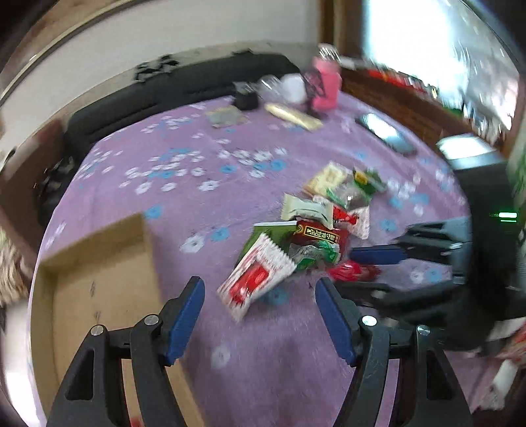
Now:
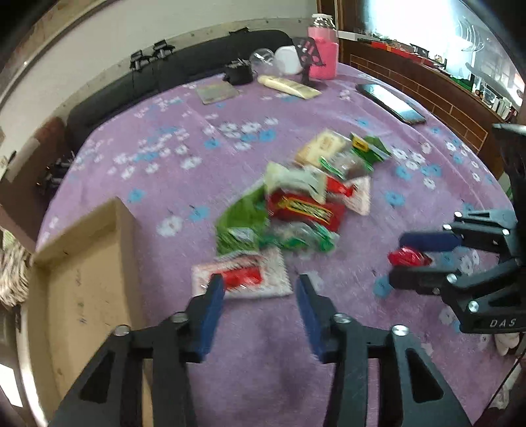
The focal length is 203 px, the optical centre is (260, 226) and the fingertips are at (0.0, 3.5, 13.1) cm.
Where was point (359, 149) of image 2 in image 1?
[360, 182]
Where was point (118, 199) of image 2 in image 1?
[143, 213]
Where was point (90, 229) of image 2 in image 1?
[109, 240]
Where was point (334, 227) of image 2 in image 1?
[340, 249]
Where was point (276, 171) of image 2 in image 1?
[292, 201]
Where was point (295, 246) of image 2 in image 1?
[307, 266]
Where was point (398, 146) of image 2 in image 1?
[392, 178]
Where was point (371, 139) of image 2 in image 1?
[371, 173]
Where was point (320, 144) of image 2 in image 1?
[326, 176]
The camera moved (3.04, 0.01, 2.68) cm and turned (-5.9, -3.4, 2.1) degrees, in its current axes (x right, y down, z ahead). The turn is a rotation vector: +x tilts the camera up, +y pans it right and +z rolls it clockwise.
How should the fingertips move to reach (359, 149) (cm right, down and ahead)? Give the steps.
Same point in image 1: (360, 182)
Lens distortion: too large to triangulate
Depth ≈ 19.8 cm
Right of the camera ≈ 11.3 cm
Down from the camera ≈ -8.7 cm
Offset = (right, down, depth) − fingertips = (11.3, -8.7, 19.8) − (0.0, 3.5, 13.1) = (11.3, -12.2, 6.7) cm
Would the fingertips close on that exact spot? no
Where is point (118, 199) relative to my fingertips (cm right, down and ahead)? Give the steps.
Same point in image 1: (143, 213)
Lens distortion: too large to triangulate
Depth ≈ 17.3 cm
Right of the camera ≈ -14.8 cm
Down from the camera ≈ -2.8 cm
Offset = (right, down, depth) − fingertips = (-14.8, -2.8, 17.3) − (0.0, 3.5, 13.1) = (-14.8, -6.3, 4.2) cm
Would the fingertips close on that exact spot? no
